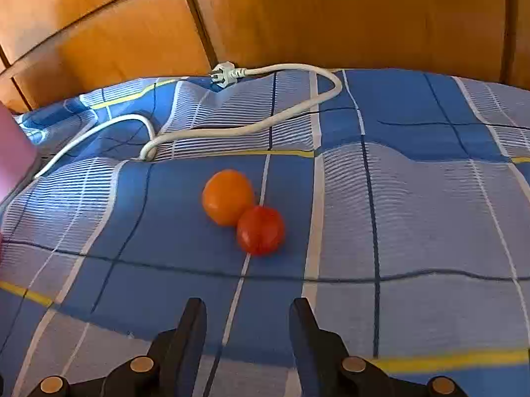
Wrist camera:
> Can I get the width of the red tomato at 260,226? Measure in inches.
1.1
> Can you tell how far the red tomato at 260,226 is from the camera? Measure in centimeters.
17.4
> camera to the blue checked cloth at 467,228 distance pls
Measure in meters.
0.154
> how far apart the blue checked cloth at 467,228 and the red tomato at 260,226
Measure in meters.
0.131
